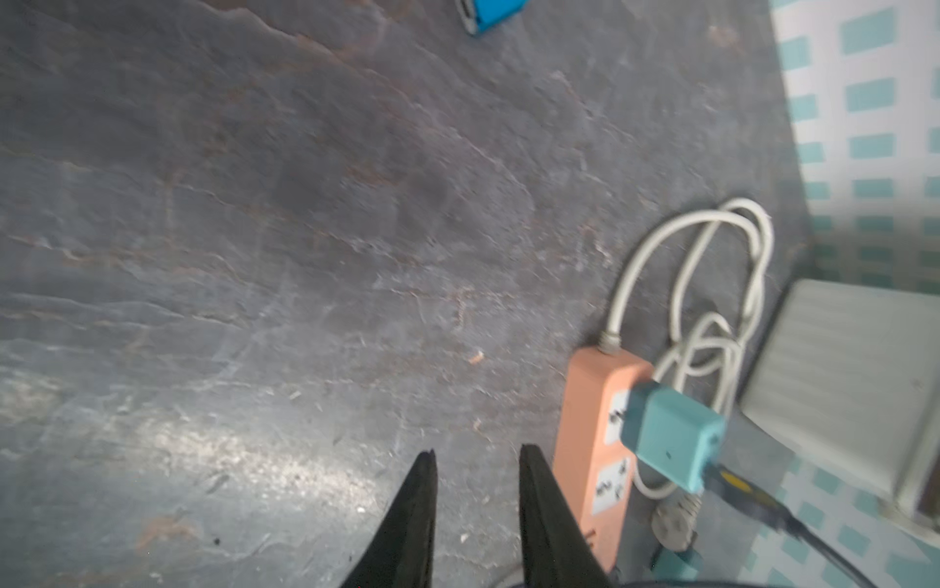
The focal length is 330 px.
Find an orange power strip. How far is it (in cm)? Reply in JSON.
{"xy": [595, 466], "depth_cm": 20.7}
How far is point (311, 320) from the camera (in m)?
0.134
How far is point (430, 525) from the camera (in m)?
0.085
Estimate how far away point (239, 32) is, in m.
0.105
